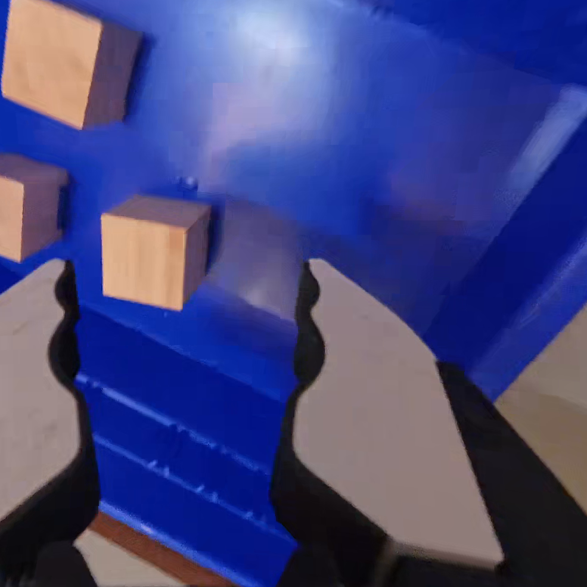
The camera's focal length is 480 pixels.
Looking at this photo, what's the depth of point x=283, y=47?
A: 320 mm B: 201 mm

B

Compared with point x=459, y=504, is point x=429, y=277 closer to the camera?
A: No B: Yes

A

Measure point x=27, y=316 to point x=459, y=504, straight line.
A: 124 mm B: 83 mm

B

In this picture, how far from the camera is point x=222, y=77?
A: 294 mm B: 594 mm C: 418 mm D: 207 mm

D

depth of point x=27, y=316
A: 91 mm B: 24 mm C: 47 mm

A

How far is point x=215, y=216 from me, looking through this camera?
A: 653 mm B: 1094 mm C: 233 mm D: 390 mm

C

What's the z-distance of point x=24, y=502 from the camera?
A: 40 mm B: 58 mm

B

